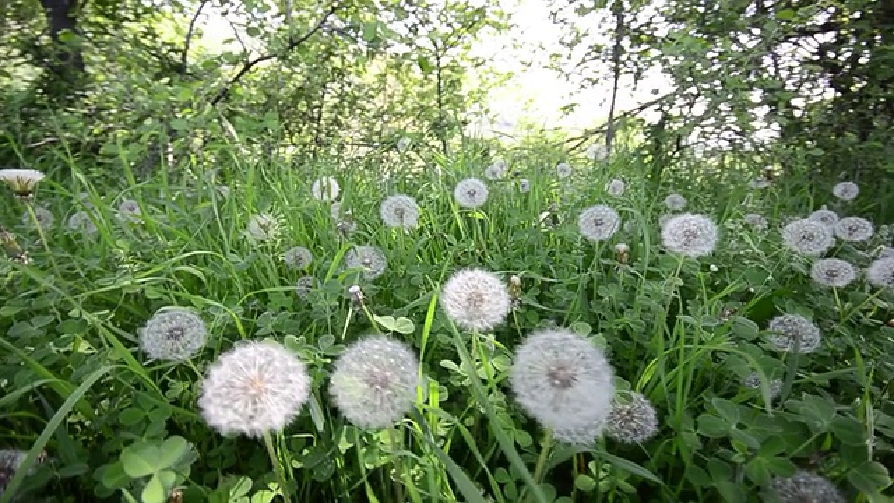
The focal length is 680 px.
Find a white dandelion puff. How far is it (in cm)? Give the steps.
Location: (563, 384)
Edge pixels: (531, 334), (597, 436)
Span in the image = √((597 - 531)² + (436 - 334)²) = 121 px
Actual span ≈ 4.7 cm
Depth = focal length × actual span / span in the image = 680 × 4.7 / 121 = 26.4 cm
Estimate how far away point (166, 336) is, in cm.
34.2
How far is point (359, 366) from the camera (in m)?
0.284
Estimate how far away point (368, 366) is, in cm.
28.3
